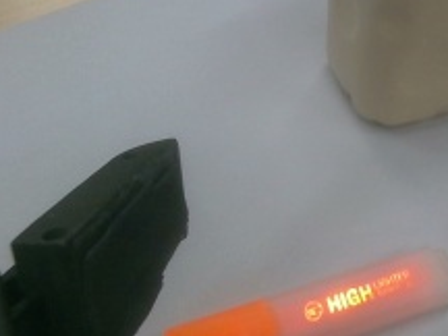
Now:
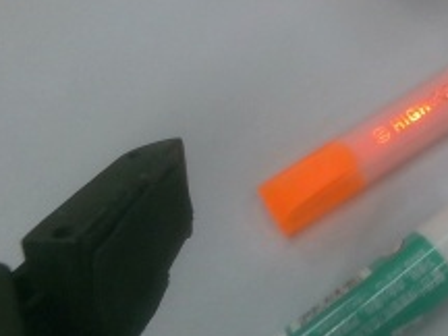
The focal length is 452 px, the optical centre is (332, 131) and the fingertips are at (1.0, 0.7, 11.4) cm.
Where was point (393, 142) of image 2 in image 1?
[323, 322]
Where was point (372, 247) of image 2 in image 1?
out of view
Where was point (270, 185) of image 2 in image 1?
[179, 333]
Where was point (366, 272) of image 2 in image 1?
out of view
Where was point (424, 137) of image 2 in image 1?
[358, 326]
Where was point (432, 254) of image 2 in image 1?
out of view
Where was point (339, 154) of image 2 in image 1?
[262, 319]
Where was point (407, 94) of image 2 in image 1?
[356, 270]
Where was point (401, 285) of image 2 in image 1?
out of view
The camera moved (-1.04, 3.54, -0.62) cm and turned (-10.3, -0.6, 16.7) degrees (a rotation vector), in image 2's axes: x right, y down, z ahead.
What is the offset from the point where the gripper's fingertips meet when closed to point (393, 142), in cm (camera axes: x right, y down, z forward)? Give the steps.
Same point in image 1: (323, 322)
Lens distortion: small
Corrected for the turn = (323, 322) rotated by (10.3, 0.6, -16.7) degrees = (369, 227)
Shift in y = 227 - 142 = 85 px
Pixels from centre = 227 - 131 = 96 px
Depth = (focal length * move down - pixels from centre * move ahead) / shift = (452 * 3.54 - 96 * (-0.62)) / 85 = (1600.08 - (-59.52)) / 85 = 1659.6 / 85 = 19.5 cm
Right of the camera = (x - centre x) * depth / focal length = (393 - 332) * 19.5 / 452 = 2.6 cm
Down from the camera = (y - centre y) * depth / focal length = (142 - 131) * 19.5 / 452 = 0.5 cm
Offset = (right, down, depth) - fingertips = (2.6, 0.5, 19.5) - (1.0, 0.7, 11.4) = (1.6, -0.2, 8.1) cm
Is that point where the fingertips would close? no
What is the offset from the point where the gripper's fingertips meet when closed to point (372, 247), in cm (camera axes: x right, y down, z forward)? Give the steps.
Same point in image 1: out of view, so can't triangulate
Estimated depth ≈ 18.3 cm
Right of the camera = (x - centre x) * depth / focal length = (372 - 332) * 18.3 / 452 = 1.6 cm
Down from the camera = (y - centre y) * depth / focal length = (247 - 131) * 18.3 / 452 = 4.7 cm
Offset = (right, down, depth) - fingertips = (1.6, 4.7, 18.3) - (1.0, 0.7, 11.4) = (0.6, 4.0, 6.9) cm
Is that point where the fingertips would close? no
